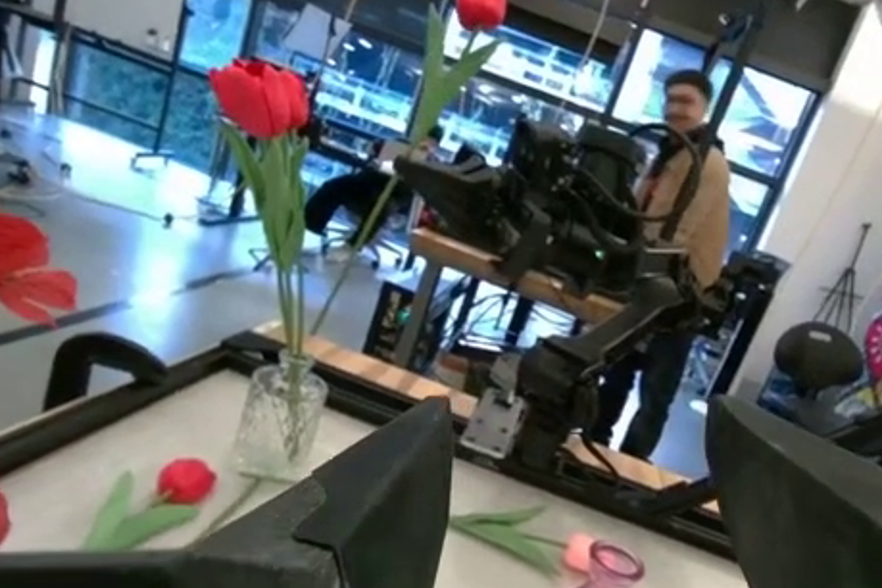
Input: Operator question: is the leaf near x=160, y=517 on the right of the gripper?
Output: no
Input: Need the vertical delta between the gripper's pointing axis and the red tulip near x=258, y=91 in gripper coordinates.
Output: Target offset 2.3 inches up.
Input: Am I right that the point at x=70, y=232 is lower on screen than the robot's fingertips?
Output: No.
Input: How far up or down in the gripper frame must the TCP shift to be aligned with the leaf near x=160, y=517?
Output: You'd move 8.9 inches down.
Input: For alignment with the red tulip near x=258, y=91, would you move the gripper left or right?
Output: I'm going with left.
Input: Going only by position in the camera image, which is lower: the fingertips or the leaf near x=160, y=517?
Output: In the camera image, the leaf near x=160, y=517 appears lower than the fingertips.
